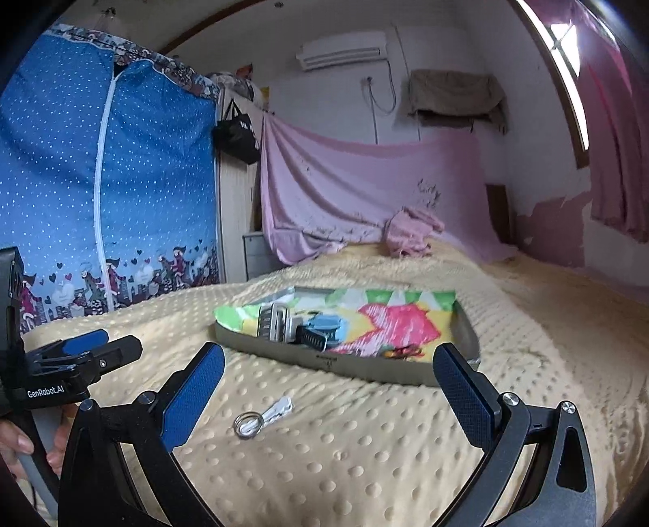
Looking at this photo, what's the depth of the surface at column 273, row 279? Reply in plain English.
Its depth is about 68.2 cm.
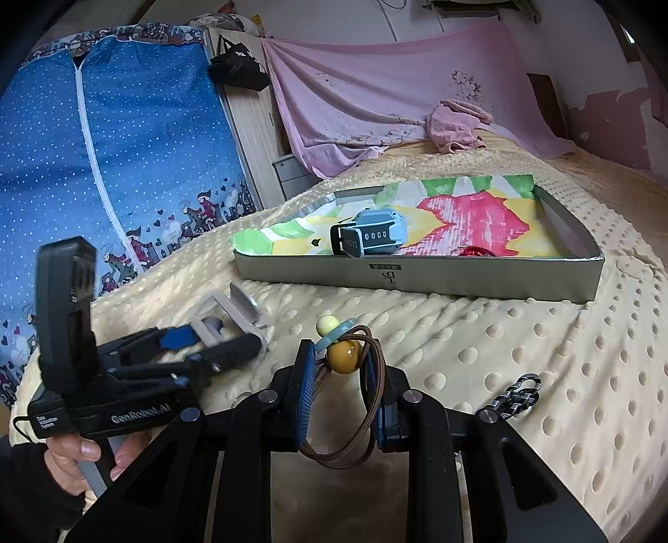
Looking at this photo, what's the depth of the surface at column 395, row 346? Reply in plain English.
Its depth is about 14.1 cm.
